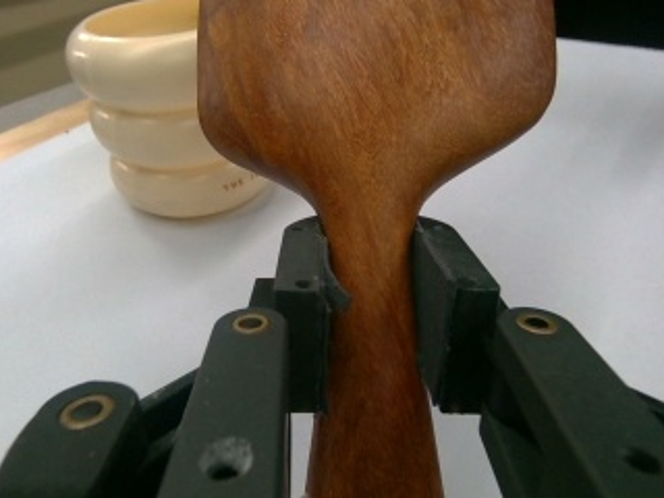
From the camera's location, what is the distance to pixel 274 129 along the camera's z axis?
0.09 m

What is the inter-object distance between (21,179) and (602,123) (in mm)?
417

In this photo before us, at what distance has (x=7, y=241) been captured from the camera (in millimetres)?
253

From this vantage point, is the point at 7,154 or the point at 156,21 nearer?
the point at 156,21

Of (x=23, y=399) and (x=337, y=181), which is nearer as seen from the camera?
(x=337, y=181)

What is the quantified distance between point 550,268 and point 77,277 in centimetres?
24.0

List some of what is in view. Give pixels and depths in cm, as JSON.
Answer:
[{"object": "handle", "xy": [374, 312], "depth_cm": 8.2}]

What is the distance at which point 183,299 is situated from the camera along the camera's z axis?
216 mm

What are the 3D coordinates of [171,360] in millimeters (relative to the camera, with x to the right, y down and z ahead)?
(-69, 47, 190)

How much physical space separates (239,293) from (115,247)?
8.3 centimetres

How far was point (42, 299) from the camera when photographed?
21.8cm

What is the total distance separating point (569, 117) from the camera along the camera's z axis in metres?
0.34

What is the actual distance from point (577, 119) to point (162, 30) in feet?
0.97

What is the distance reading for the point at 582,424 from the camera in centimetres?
5.3

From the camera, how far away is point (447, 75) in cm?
8.4

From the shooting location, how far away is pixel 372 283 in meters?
0.08

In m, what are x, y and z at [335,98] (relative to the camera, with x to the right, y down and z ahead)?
(0.001, -0.028, 0.084)

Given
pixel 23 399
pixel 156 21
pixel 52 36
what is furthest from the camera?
pixel 52 36
